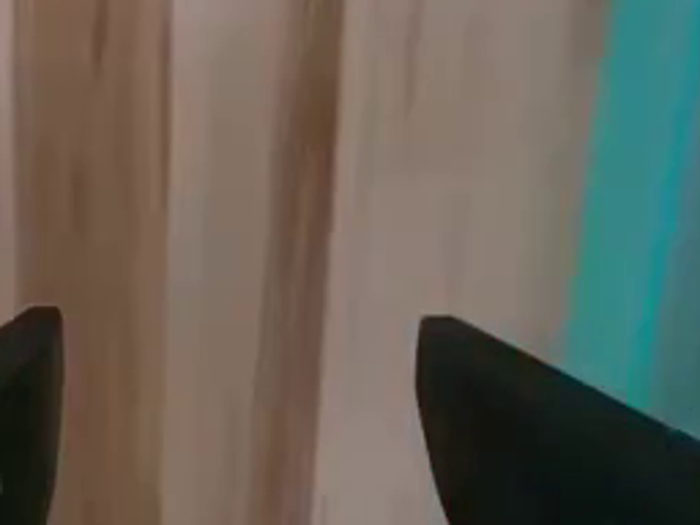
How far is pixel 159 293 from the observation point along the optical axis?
245 millimetres

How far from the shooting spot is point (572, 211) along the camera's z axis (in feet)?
0.792

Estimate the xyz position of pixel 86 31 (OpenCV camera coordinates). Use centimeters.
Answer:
(-7.0, -6.1, 22.4)

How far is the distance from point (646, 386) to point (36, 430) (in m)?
0.198

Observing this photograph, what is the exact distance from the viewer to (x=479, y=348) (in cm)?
10.0

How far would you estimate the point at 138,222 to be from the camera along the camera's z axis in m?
0.239

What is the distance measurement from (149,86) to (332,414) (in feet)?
0.344

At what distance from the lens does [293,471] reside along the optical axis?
0.261 metres

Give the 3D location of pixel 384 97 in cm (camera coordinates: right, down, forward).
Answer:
(0.8, -4.3, 23.2)

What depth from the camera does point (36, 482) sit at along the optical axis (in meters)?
0.088

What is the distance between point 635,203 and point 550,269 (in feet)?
0.086

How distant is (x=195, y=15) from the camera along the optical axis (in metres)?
0.224

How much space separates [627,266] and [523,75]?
0.185 feet

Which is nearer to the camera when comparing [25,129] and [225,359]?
[25,129]

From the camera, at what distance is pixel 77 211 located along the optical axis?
0.780 feet

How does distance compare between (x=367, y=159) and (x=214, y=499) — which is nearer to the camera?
(x=367, y=159)

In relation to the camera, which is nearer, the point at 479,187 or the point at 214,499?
the point at 479,187

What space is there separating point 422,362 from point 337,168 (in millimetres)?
131

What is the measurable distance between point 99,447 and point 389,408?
85 mm

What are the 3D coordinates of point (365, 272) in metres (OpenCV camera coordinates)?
(0.003, 0.002, 0.245)

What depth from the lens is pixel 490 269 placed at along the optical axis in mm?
246
